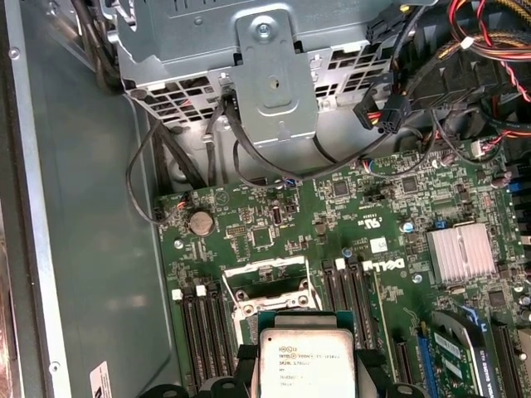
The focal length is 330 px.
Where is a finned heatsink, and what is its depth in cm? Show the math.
Position in the image: (460, 249)
Edges: (432, 259), (490, 247)
Apparent size = √((490 − 432)² + (259 − 247)²) = 59 px
Physical size ≈ 4.7 cm
Distance = focal length × physical size / apparent size = 330 × 4.7 / 59 = 26.3 cm
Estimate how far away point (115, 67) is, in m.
0.22
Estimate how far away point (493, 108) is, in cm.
26.0
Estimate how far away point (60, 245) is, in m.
0.15
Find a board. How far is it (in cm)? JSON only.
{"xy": [354, 228], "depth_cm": 27.9}
